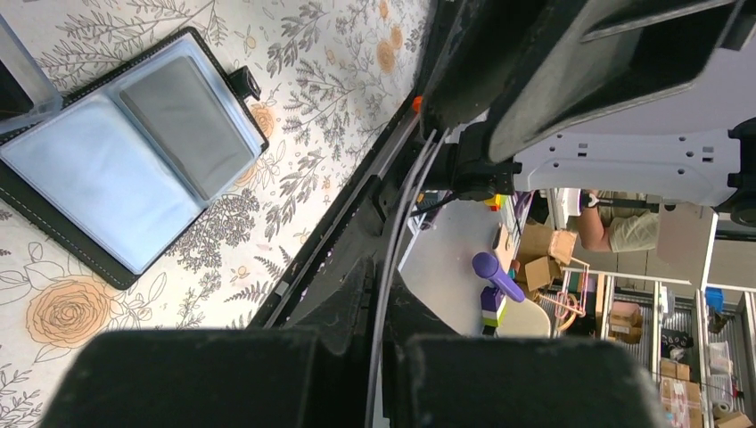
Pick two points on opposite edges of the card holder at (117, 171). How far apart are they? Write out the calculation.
Physical span ≈ 15.4 cm
Opposite edges: (41, 228), (241, 99)
Span in the image = √((241 - 41)² + (228 - 99)²) = 238 px
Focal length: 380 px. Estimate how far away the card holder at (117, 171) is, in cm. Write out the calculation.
Depth = focal length × physical span / span in the image = 380 × 15.4 / 238 = 24.6 cm
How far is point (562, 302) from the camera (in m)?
3.821
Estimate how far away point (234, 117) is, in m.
0.294
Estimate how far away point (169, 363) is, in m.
0.032
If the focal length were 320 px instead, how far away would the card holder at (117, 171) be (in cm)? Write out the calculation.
Depth = focal length × physical span / span in the image = 320 × 15.4 / 238 = 20.7 cm
